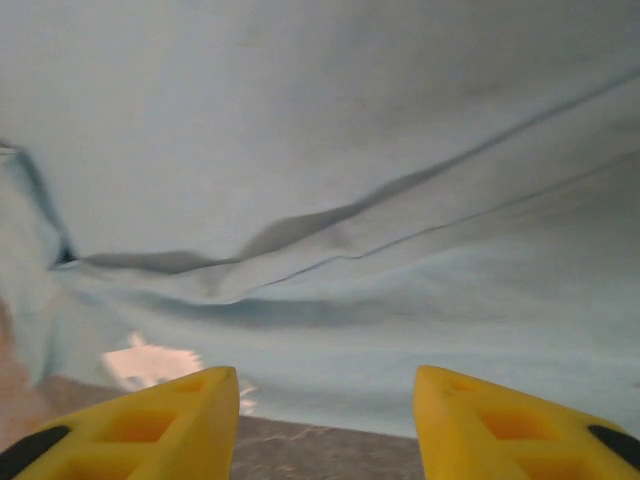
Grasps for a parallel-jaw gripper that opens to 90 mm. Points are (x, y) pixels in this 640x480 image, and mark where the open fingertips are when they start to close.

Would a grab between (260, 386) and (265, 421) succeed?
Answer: Yes

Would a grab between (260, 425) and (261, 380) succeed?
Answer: Yes

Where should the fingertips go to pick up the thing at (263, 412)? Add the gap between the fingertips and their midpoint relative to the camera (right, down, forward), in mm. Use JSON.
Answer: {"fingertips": [[254, 376], [268, 428]], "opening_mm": 40, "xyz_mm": [-37, 100, 234]}

